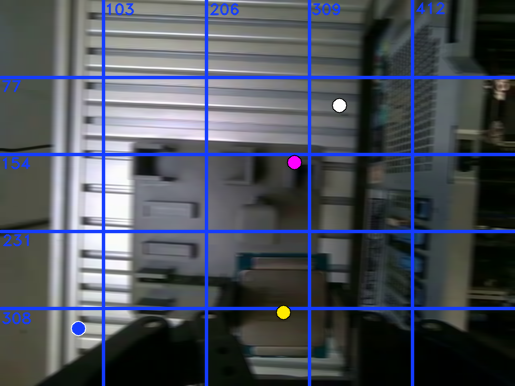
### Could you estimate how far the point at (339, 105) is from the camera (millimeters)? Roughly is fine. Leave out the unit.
362

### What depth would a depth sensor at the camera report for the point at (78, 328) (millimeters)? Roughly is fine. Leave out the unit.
383

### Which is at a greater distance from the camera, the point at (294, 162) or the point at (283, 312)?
point at (294, 162)

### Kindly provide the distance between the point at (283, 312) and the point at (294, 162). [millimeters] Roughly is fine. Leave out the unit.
194

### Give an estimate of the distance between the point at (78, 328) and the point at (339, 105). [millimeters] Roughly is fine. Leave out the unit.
410

